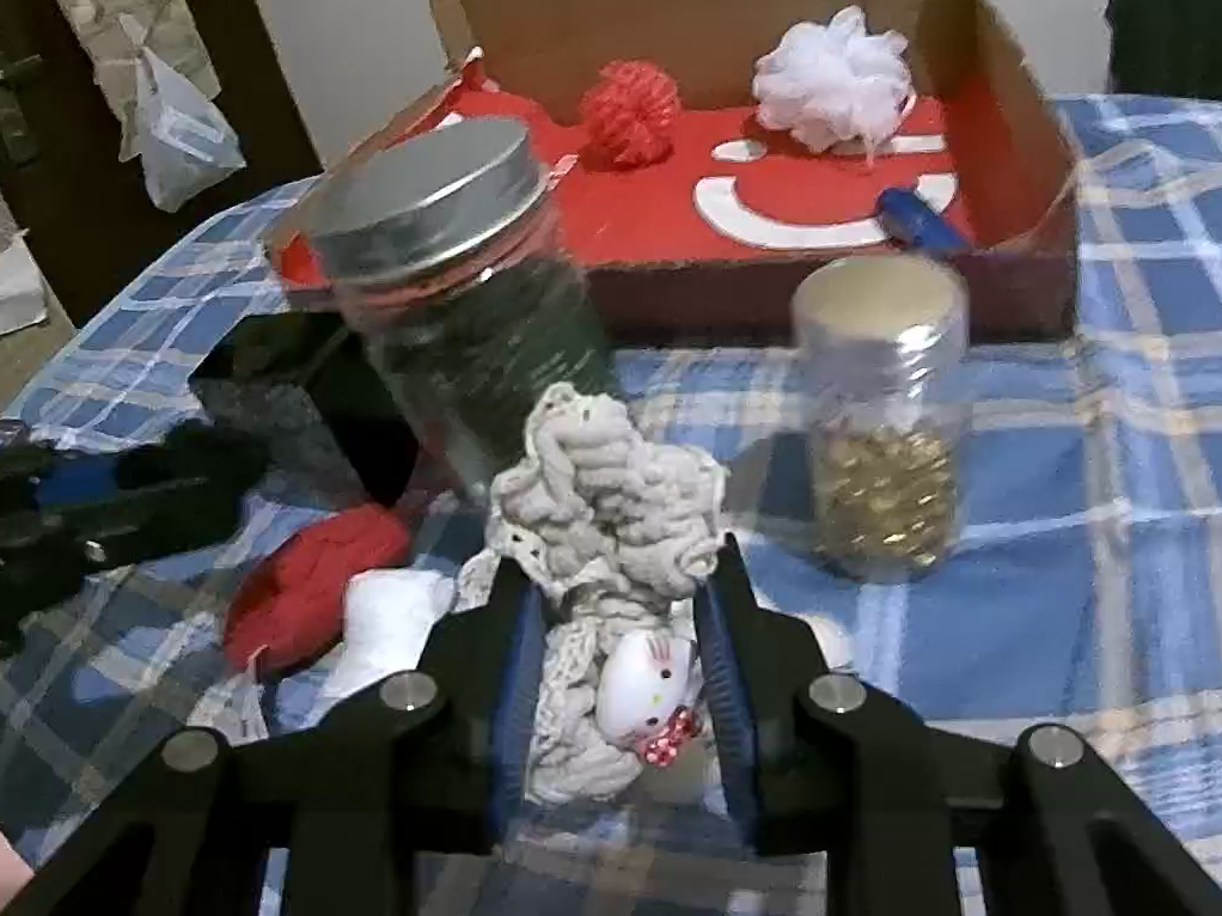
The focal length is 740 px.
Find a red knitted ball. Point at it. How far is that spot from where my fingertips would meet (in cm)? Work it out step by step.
Where the fingertips would meet: at (624, 571), depth: about 12.9 cm
Red knitted ball: at (631, 109), depth: about 40.0 cm
Ahead = object depth - fingertip depth = 40.0 - 12.9 = 27.1 cm
Right of the fingertips: about 0.7 cm
Down from the fingertips: about -18.5 cm
Distance = sqrt(ahead^2 + right^2 + down^2) = sqrt(27.1^2 + 0.7^2 + (-18.5)^2) = 32.8 cm
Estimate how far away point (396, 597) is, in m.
0.195
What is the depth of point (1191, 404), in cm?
19.5
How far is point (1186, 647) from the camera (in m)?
0.135
